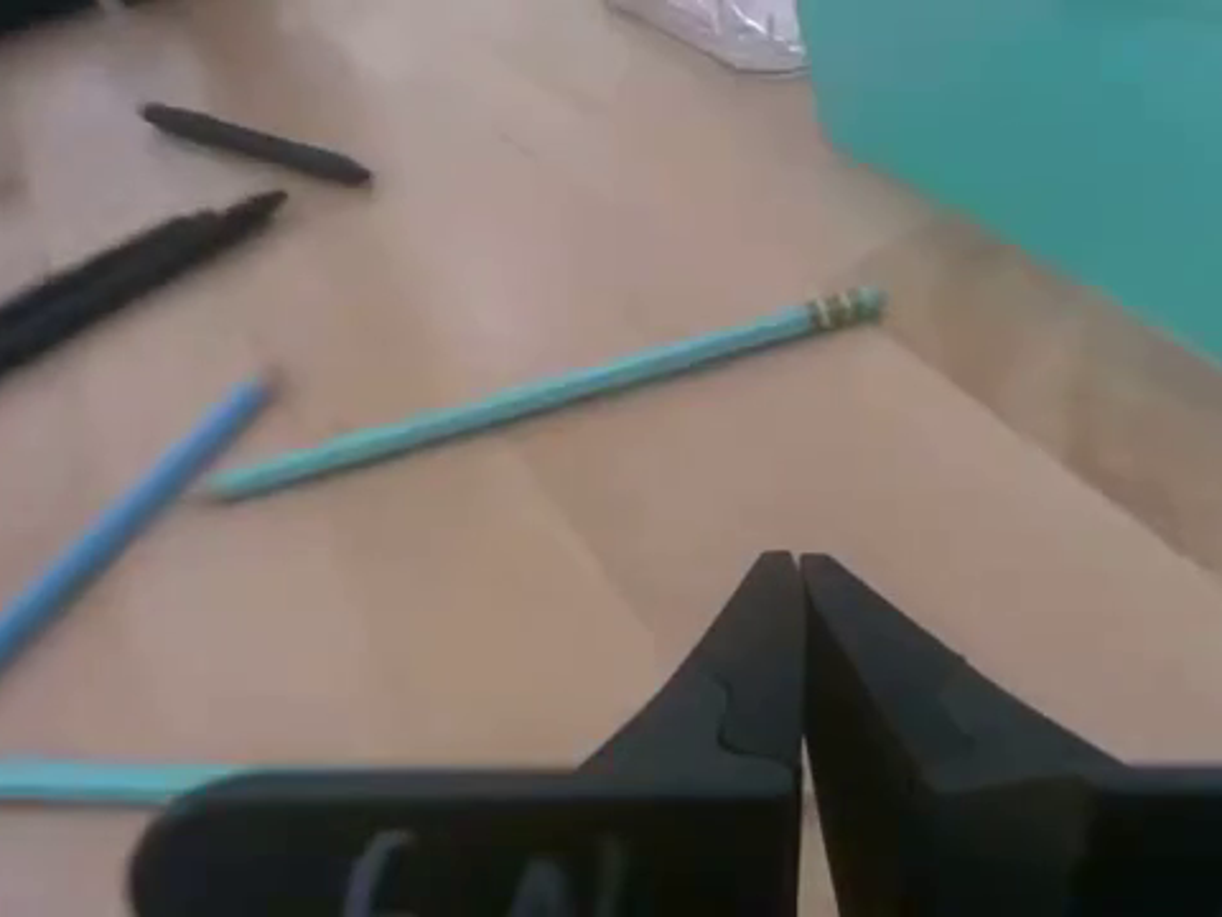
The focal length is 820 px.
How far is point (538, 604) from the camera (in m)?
0.179
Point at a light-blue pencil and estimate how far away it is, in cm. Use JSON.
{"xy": [42, 599], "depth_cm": 19.3}
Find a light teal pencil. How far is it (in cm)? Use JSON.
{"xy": [841, 309], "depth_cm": 22.1}
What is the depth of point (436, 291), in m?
0.258
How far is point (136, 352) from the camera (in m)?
0.258
